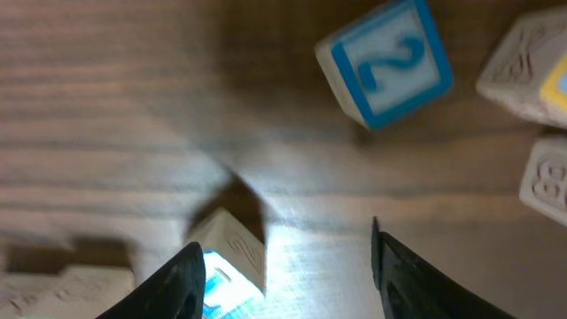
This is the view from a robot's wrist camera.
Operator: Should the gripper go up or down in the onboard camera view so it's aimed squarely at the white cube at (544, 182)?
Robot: Up
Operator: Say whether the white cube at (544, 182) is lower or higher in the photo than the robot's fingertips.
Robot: Higher
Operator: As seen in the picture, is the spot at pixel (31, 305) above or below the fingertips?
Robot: Below
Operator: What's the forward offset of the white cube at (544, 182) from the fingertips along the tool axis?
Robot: 3.4 cm
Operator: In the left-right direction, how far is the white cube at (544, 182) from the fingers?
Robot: Right 11.1 cm
